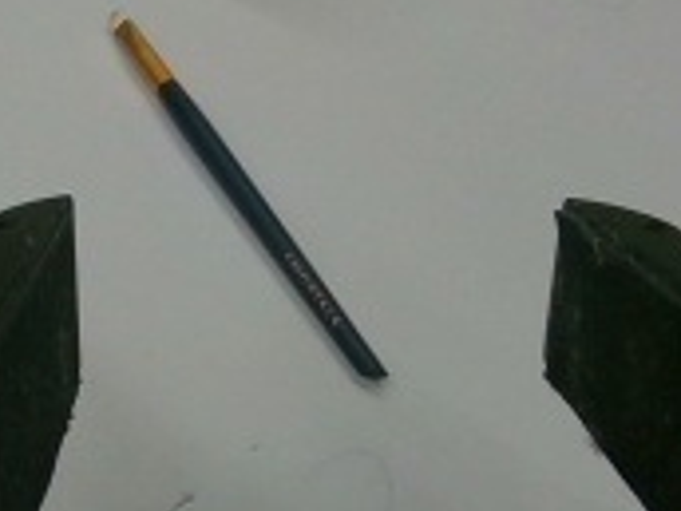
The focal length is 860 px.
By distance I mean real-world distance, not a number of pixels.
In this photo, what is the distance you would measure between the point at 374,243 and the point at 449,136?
52mm

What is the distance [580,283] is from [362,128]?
0.517 feet

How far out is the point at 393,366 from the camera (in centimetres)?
19.6

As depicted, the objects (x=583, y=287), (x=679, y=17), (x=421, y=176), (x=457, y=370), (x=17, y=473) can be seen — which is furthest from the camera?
(x=679, y=17)

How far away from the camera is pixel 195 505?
0.543ft

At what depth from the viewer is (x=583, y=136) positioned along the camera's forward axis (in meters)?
0.264

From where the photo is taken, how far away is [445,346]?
0.661ft

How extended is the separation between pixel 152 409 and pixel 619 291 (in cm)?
11.2

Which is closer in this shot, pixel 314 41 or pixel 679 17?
pixel 314 41

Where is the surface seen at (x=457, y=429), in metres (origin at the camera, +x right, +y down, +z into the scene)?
(0.024, 0.036, 0.187)

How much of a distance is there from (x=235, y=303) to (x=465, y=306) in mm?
55

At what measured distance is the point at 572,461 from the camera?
0.613ft

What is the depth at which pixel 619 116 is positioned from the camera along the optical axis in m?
0.274

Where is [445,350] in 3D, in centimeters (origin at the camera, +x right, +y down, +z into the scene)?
(2.3, 2.1, 20.1)

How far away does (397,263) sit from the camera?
0.217m

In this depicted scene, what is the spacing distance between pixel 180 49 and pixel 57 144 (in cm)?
5.8

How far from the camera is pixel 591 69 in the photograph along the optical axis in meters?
0.290

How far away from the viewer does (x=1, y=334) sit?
70mm

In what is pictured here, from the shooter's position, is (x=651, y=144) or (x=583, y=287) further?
(x=651, y=144)

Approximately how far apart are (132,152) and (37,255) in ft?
0.497

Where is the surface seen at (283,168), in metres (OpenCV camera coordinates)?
(-0.016, -0.024, 0.234)

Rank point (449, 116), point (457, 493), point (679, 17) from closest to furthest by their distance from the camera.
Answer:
point (457, 493)
point (449, 116)
point (679, 17)

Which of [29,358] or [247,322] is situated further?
[247,322]
